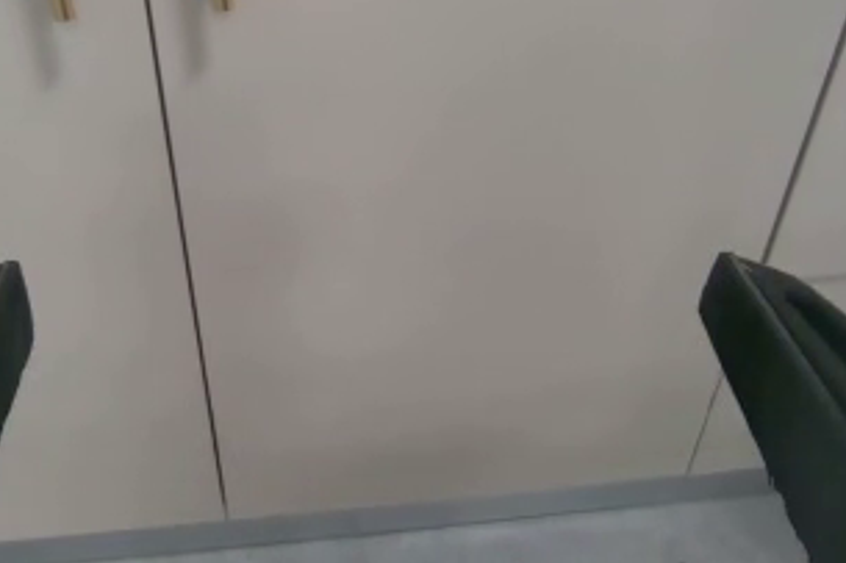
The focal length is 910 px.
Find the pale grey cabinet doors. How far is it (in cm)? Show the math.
Pixel: (500, 151)
Edges: (187, 167), (789, 167)
Apparent span = 789 - 187 = 602 px
Actual span ~ 39.1 cm
Depth = focal length * actual span / apparent span = 910 * 39.1 / 602 = 59.1 cm
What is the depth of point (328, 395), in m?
0.682
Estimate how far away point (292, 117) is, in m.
0.530
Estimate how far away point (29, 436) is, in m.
0.674
